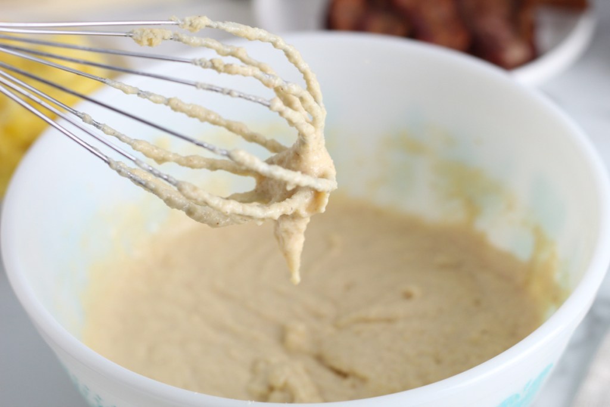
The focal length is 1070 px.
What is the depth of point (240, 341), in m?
0.354
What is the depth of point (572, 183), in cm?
33.7
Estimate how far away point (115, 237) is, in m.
0.381
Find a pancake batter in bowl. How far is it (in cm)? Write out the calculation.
Position in the image: (321, 322)
Opposite edges: (87, 318), (541, 300)
Apparent span = √((541 - 87)² + (318 - 300)²) = 454 px
Real span ≈ 15.5 cm
Depth = focal length · real span / apparent span = 1070 · 15.5 / 454 = 36.5 cm
